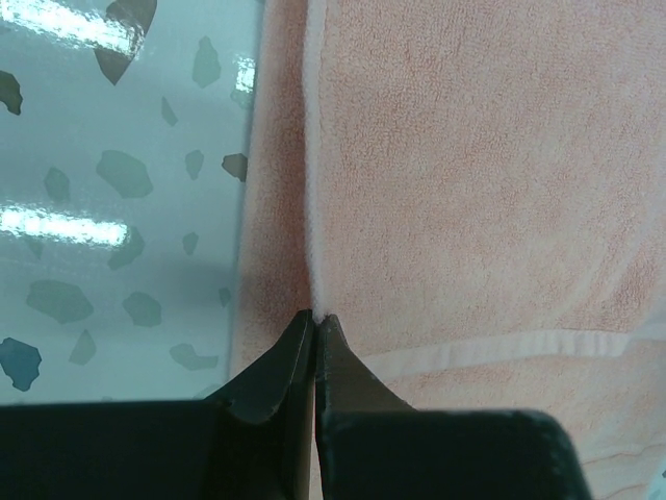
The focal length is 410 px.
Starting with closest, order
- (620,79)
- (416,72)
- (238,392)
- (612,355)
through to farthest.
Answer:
(238,392) < (416,72) < (620,79) < (612,355)

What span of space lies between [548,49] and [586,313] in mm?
141

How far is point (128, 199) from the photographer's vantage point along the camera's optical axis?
135 mm

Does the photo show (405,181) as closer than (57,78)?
No

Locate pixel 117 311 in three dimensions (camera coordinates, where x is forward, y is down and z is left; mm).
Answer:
(147, 21, 81)

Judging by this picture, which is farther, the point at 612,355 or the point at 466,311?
the point at 612,355

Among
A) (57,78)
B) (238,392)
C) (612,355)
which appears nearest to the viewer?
(238,392)

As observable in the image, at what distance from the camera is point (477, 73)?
15.4cm

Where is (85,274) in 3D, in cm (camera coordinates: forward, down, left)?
(13.9, 0.7, 8.8)

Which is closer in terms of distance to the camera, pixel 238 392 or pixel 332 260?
pixel 238 392

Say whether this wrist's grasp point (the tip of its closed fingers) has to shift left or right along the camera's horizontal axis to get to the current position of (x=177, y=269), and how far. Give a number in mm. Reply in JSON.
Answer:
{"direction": "left", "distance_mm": 51}

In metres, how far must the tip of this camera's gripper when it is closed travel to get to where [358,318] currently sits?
0.033

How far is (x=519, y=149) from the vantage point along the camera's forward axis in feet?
0.563

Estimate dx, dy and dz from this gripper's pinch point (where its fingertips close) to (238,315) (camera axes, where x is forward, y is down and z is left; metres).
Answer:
(0.014, 0.000, 0.032)

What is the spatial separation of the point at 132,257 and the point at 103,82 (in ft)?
0.187

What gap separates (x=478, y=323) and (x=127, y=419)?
19.0cm

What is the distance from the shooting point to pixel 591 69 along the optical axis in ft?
0.553

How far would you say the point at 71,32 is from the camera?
115mm

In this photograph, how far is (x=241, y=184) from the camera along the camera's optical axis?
14.5cm

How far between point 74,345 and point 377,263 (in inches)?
4.67

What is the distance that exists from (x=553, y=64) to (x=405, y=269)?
0.336 feet

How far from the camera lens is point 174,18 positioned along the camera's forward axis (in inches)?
4.79

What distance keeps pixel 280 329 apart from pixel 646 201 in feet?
0.640

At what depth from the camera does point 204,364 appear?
165mm

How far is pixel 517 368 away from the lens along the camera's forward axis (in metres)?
0.223

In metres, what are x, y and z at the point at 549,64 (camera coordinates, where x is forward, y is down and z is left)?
(0.162, -0.076, -0.085)

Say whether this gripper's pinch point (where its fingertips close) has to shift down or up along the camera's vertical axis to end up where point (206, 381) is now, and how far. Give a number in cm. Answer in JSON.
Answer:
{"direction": "down", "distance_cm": 2.9}
